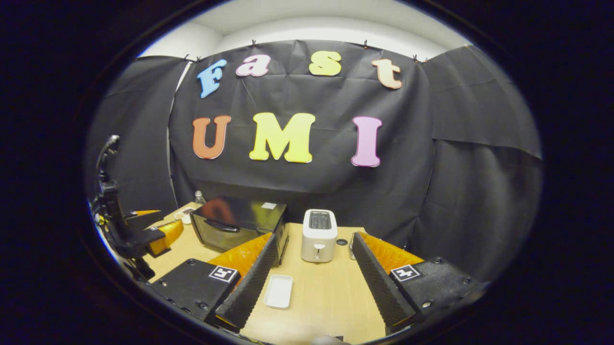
What's the distance from my viewpoint to point 243,225 in cm?
=> About 42.0 cm.
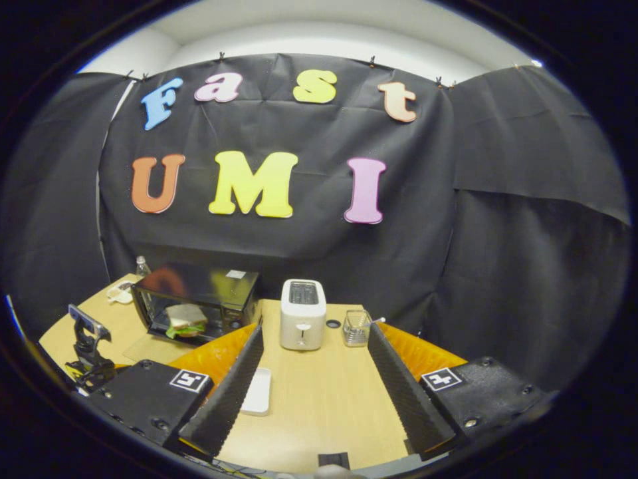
What's the distance from my viewpoint to point 268,394 in cm?
=> About 32.5 cm.
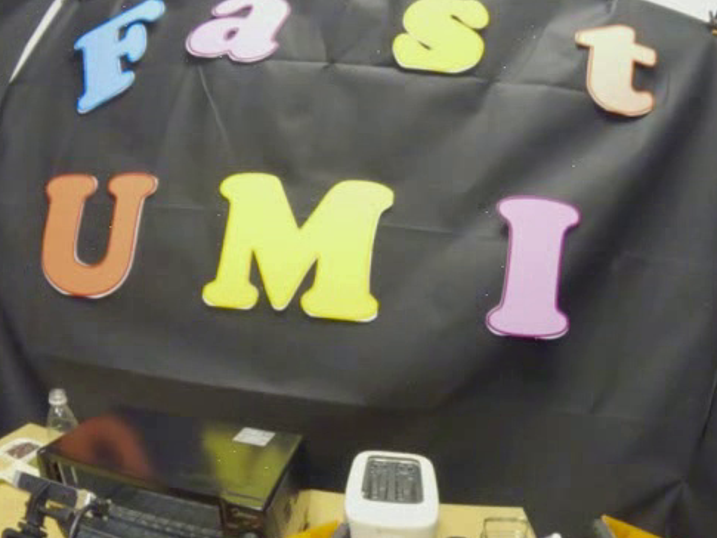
What's the distance from my viewpoint to point 691,296 in cm?
=> About 78.8 cm.
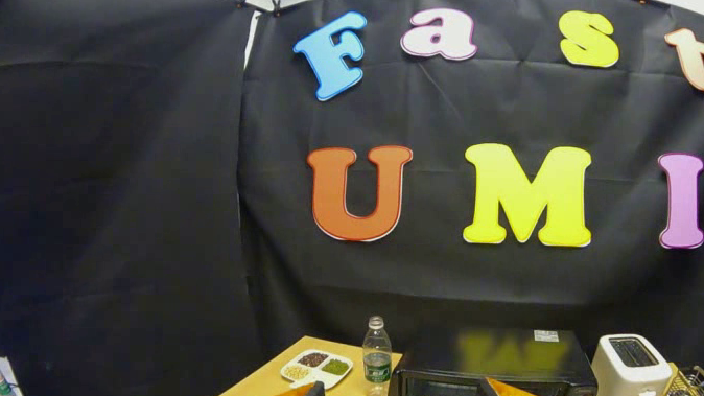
What's the distance from my viewpoint to point 375,77 in cm?
=> About 92.5 cm.
